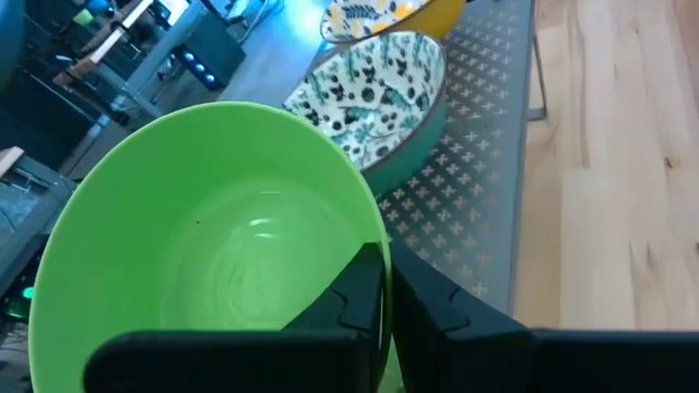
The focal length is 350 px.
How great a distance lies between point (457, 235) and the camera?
185 mm

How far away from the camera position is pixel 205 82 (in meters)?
3.232

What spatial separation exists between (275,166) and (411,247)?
0.096m

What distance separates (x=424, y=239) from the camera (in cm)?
19.3

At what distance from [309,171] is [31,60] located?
13.335ft

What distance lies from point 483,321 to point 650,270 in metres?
0.264

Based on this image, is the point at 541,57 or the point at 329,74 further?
the point at 541,57

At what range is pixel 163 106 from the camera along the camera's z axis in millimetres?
3522

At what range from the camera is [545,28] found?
0.425 metres

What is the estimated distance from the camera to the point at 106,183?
0.124m

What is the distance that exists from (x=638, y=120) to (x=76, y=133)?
437.5cm

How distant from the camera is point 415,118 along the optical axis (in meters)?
0.227

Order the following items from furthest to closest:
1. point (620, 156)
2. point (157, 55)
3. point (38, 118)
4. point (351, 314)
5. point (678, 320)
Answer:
point (38, 118) → point (157, 55) → point (620, 156) → point (678, 320) → point (351, 314)

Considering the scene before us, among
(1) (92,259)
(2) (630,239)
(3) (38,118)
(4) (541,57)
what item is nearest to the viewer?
(1) (92,259)

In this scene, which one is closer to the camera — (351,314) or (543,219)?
(351,314)

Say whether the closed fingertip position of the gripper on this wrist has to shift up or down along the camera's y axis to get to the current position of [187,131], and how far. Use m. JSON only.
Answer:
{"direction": "up", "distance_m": 0.043}

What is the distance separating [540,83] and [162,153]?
38.6 cm

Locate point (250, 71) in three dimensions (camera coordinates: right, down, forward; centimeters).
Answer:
(-89.4, -113.4, 311.3)

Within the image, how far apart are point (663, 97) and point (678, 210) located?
0.377 ft

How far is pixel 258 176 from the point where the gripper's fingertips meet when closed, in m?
0.061

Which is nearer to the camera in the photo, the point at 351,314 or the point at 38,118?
the point at 351,314

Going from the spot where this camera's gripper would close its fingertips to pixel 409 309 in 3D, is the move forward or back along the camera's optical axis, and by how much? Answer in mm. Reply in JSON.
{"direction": "back", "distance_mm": 32}

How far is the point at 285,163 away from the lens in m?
0.128

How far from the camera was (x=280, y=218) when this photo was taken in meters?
0.137

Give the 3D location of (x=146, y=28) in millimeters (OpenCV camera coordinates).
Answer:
(-1824, -1522, 3115)

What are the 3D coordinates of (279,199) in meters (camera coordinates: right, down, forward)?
(-0.028, 0.000, 0.138)

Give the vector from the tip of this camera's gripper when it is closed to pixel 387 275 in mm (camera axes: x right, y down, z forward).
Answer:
(-1, 0, -19)
